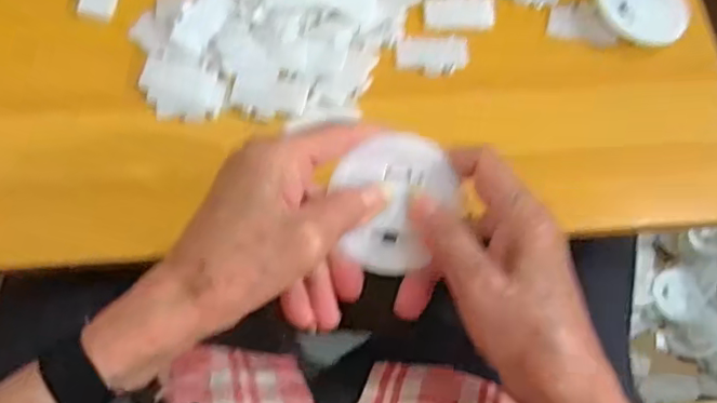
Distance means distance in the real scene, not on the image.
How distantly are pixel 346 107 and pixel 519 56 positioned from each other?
0.402ft

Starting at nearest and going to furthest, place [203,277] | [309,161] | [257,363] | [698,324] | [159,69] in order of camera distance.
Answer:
[203,277], [309,161], [257,363], [159,69], [698,324]

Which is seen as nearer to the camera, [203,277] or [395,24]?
[203,277]

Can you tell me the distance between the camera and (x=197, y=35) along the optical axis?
420mm

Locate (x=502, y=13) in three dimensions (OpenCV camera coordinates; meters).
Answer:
(0.100, -0.131, 0.437)

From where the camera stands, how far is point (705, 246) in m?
0.833

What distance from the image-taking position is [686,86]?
401mm

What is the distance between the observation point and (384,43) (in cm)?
42.7

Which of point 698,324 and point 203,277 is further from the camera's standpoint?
point 698,324

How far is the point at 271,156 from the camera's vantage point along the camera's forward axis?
282 mm

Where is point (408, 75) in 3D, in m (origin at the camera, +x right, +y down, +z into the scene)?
(0.033, -0.084, 0.421)

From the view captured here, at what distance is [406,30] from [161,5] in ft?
0.552

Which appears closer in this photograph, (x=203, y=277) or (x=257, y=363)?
(x=203, y=277)

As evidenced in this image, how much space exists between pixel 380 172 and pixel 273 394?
12.2cm

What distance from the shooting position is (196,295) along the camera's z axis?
26.6 cm

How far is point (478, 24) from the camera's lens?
436 mm

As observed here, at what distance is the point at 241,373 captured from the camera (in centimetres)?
33.6

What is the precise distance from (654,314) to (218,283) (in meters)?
0.725

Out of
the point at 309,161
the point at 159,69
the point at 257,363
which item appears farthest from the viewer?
the point at 159,69

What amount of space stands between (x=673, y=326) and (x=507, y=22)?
0.580 metres

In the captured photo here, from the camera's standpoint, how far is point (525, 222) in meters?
0.288

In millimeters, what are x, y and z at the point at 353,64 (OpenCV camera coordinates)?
(-4, -91, 419)

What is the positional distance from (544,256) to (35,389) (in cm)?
21.8
